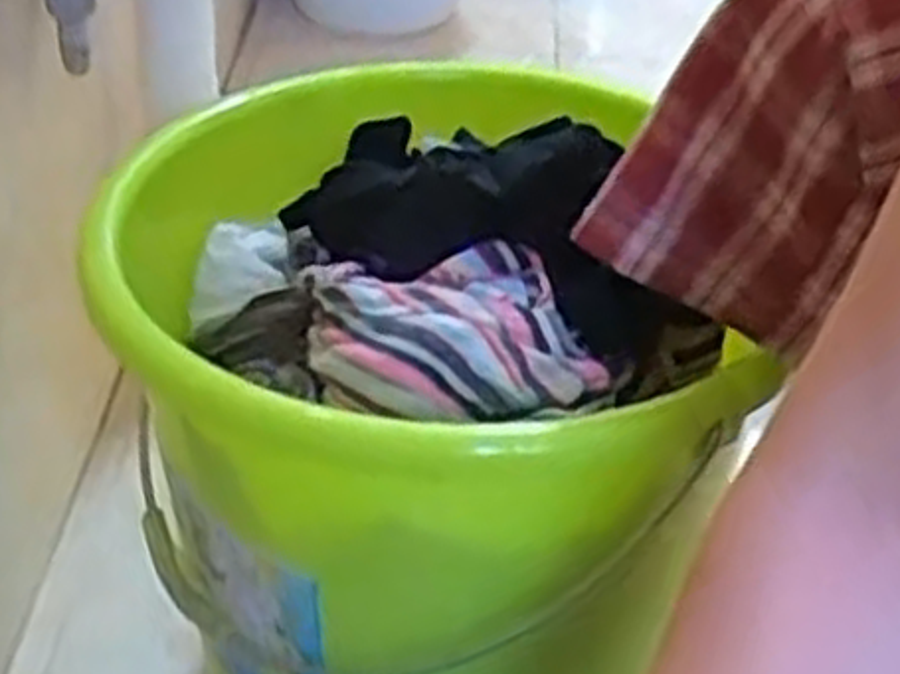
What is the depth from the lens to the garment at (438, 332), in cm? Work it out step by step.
Edge pixels: (306, 363), (574, 332)
Actual size across the line of sight ≈ 11.0 cm
Apparent size = √((574 - 306)² + (363 - 332)²) = 270 px
Focal length ≈ 1390 px
Distance from the camera = focal length · actual size / apparent size = 1390 · 11.0 / 270 = 56.6 cm
